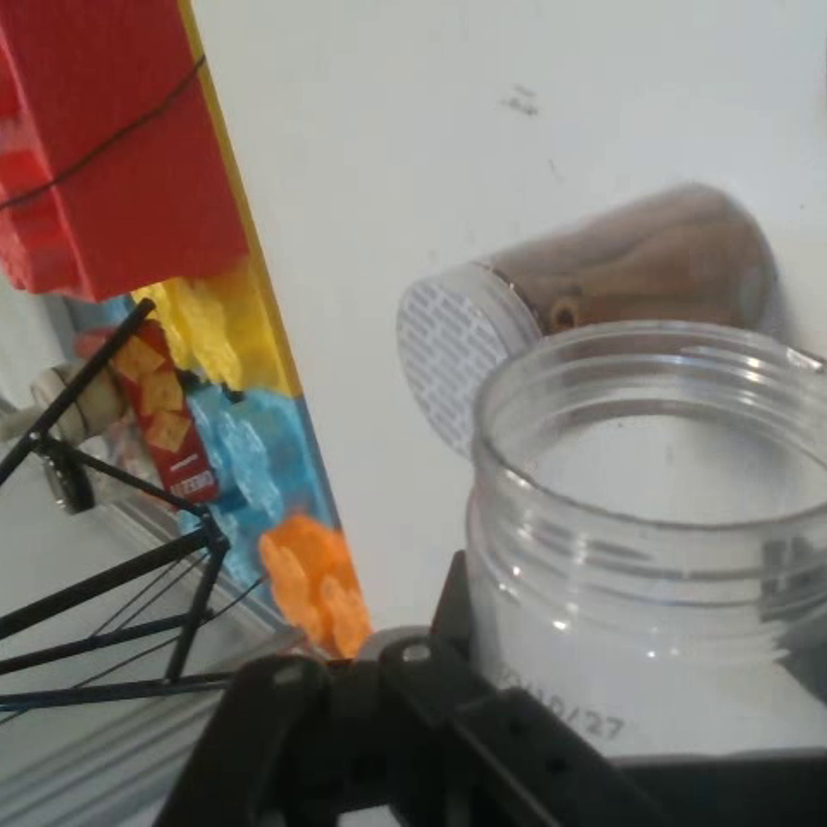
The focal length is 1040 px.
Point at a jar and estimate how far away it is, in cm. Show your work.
Pixel: (679, 254)
Edges: (408, 383), (757, 225)
Span in the image = sqrt((757 - 408)^2 + (383 - 225)^2) = 383 px
Actual span ≈ 13.1 cm
Depth = focal length * actual span / span in the image = 1040 * 13.1 / 383 = 35.6 cm
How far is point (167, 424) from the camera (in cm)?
111.7
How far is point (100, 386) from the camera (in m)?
1.09
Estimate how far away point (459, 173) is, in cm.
48.7
